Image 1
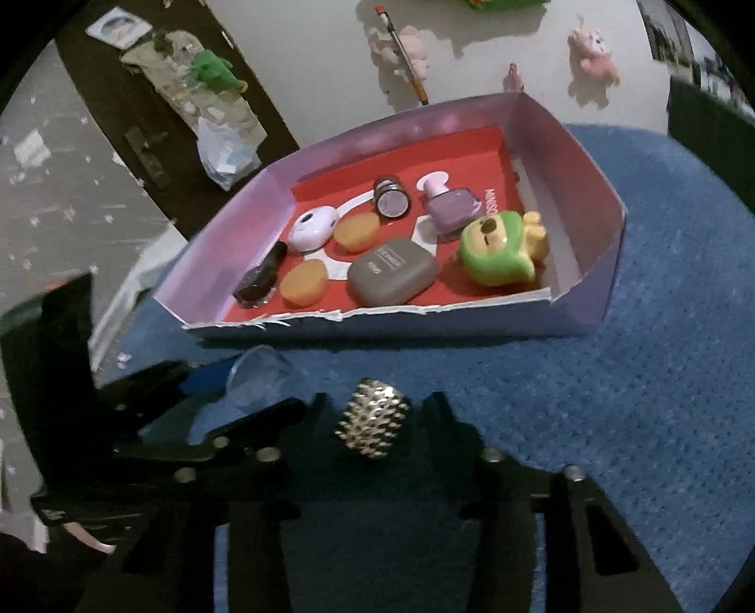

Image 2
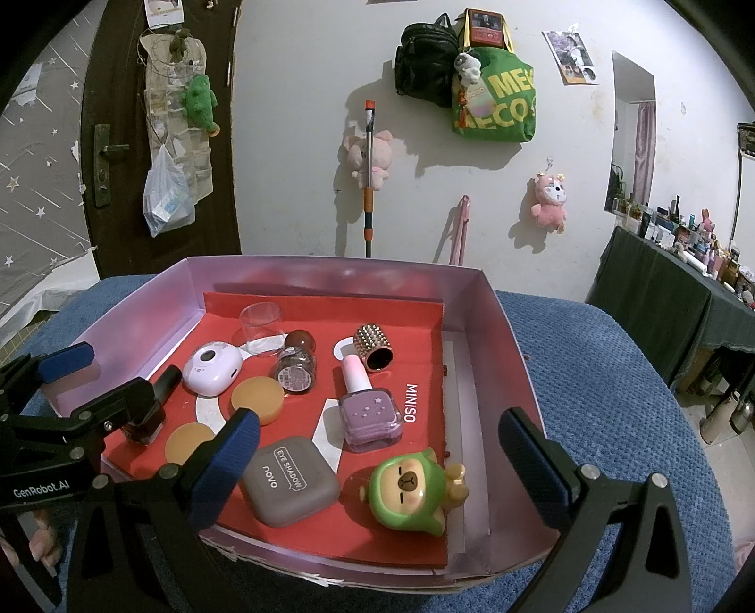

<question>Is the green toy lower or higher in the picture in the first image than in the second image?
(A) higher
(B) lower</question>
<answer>A</answer>
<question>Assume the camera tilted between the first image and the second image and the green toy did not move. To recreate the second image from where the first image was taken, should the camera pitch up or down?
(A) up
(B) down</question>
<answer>A</answer>
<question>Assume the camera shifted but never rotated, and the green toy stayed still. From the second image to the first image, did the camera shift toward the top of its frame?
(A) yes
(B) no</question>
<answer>B</answer>
